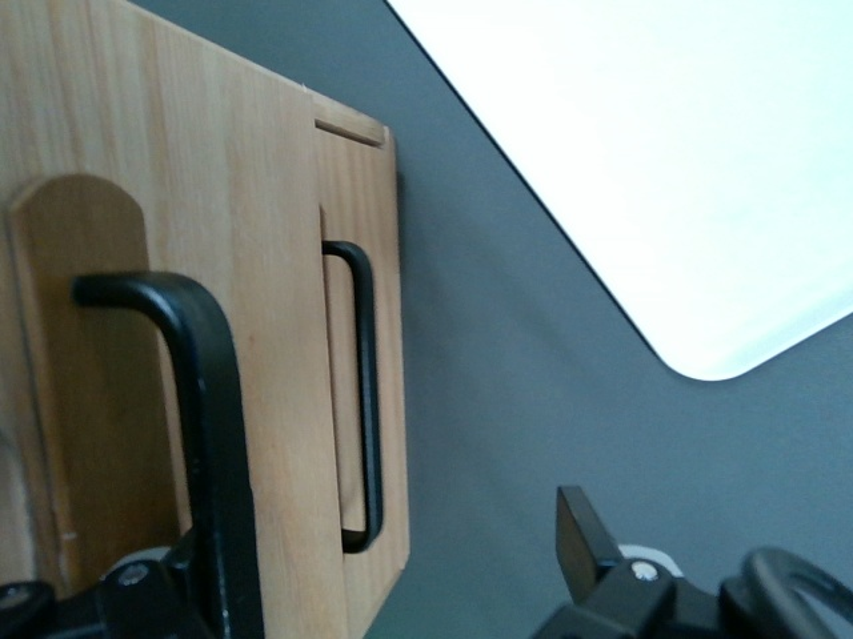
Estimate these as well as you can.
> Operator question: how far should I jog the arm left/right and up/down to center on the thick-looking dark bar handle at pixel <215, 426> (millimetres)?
Left: 41 mm / up: 33 mm.
